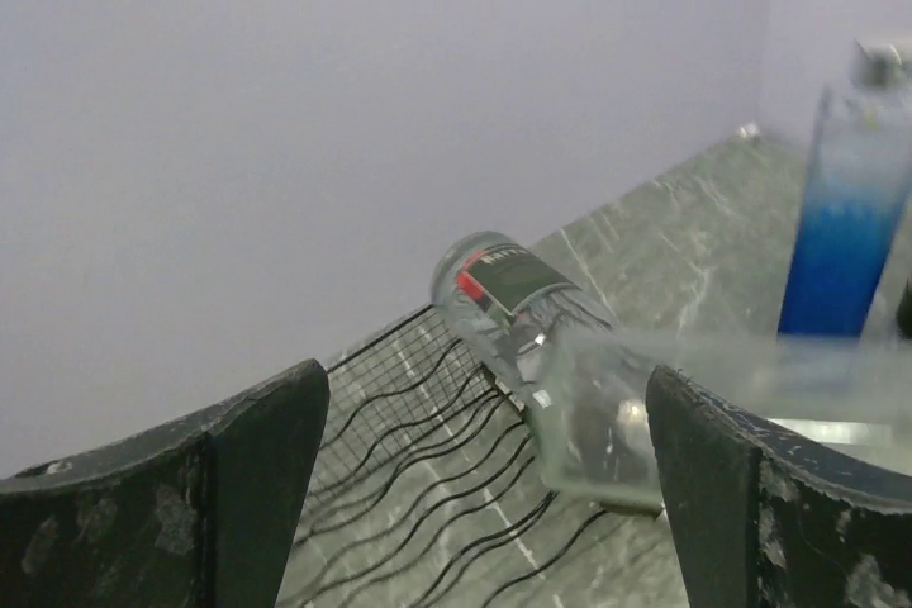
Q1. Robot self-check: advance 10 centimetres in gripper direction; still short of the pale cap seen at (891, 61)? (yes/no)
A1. Yes.

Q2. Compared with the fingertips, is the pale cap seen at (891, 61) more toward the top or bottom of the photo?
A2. Top.

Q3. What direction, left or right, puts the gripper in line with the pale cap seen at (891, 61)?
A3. right

